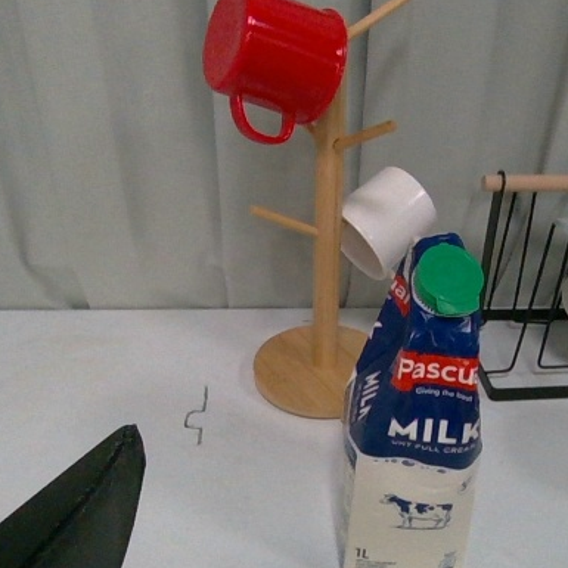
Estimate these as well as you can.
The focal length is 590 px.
Looking at the image, how far left or right of the fingertips is the green cap? Right: 0.047 metres.
Q: Based on the wrist camera image, which vertical direction must the end effector shift to point directly at the cup seen at <276, 49>? Up.
Left/right offset of the cup seen at <276, 49> with respect to the end effector? Left: 0.034 metres.
how far till the fingertips are even with the green cap Roughly 0.152 metres.
How much more forward travel do the fingers need to be level with the cup seen at <276, 49>? Roughly 0.296 metres.
